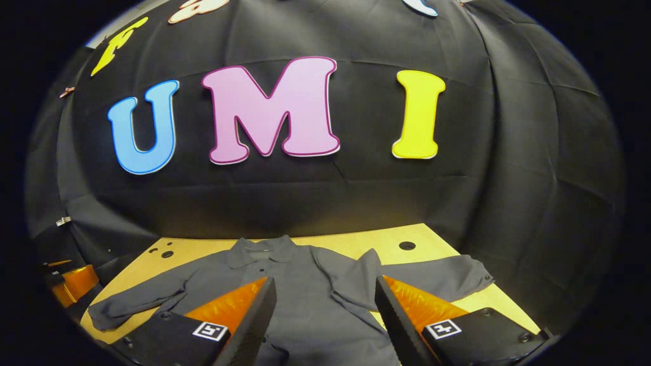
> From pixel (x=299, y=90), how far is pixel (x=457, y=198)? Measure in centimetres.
Roughly 68.5 centimetres.
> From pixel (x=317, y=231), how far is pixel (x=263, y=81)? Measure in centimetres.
Roughly 53.2 centimetres.
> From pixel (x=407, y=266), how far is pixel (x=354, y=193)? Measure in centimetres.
Roughly 28.4 centimetres.
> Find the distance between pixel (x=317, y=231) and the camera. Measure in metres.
About 0.655 metres from the camera.
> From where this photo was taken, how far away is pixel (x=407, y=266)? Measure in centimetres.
Looks like 45.8 centimetres.
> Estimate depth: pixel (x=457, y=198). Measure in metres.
Maybe 0.664 metres.
